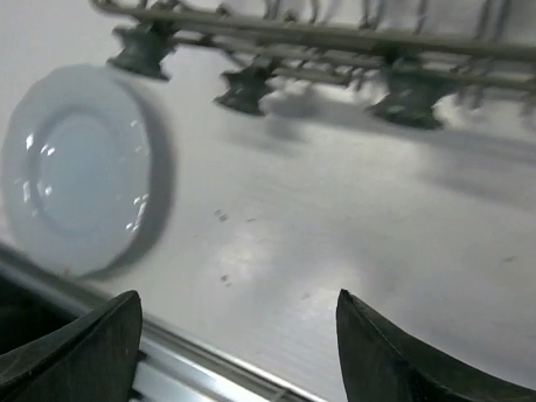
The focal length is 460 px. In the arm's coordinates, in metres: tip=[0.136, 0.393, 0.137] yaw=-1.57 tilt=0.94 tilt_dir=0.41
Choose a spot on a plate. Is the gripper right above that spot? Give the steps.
Plate: at (76, 148)
Where the gripper would land: (354, 274)
Gap right in the picture: about -0.206 m
Gap up in the picture: about 0.085 m
Picture right, in the arm's axes = (cos(yaw), sin(yaw)) = (cos(-1.57), sin(-1.57)) = (0.001, -1.000)
Picture up, in the arm's axes = (-sin(yaw), cos(yaw)) = (1.000, 0.001)
Move = gap right * picture right + gap up * picture up = -0.206 * (0.001, -1.000) + 0.085 * (1.000, 0.001) = (0.085, 0.206) m
New position = tip + move = (0.136, 0.393) + (0.085, 0.206) = (0.221, 0.599) m
Distance to move = sqrt(0.085^2 + 0.206^2) = 0.223 m
Lined up (within 0.02 m)? 0.223 >= 0.02, so no
